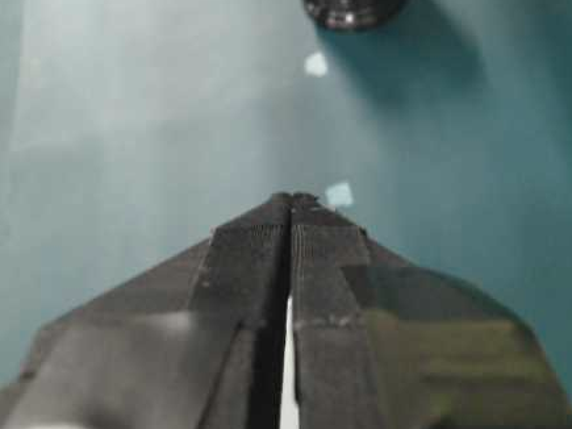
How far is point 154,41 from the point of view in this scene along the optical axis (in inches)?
20.44

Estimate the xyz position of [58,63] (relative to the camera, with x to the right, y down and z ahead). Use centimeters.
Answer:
(-14.4, -9.6, 52.8)

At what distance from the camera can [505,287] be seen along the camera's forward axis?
36.8 centimetres

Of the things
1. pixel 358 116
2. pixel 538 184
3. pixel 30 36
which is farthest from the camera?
pixel 30 36

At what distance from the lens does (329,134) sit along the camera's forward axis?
0.444 m

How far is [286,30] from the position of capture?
49.7 cm

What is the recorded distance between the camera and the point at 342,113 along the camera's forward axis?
0.450 meters

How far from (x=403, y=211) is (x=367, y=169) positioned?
3.3 centimetres

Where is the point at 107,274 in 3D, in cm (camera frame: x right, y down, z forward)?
(-9.1, 3.1, 42.5)

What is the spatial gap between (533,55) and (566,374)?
0.186 meters

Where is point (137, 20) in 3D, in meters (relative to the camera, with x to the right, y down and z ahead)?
(-0.095, -0.125, 0.534)

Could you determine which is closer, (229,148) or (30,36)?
(229,148)

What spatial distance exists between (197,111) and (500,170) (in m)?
0.176

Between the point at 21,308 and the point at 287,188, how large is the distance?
149mm

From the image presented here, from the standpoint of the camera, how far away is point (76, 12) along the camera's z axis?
0.554 meters

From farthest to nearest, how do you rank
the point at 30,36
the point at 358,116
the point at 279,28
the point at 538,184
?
1. the point at 30,36
2. the point at 279,28
3. the point at 358,116
4. the point at 538,184

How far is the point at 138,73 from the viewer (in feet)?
1.661

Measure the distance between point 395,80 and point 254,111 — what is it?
8.0 centimetres

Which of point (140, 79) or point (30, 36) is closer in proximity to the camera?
point (140, 79)

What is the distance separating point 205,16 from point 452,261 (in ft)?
0.787

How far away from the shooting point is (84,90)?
0.509 m

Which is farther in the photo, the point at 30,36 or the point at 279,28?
the point at 30,36

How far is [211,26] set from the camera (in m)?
0.515
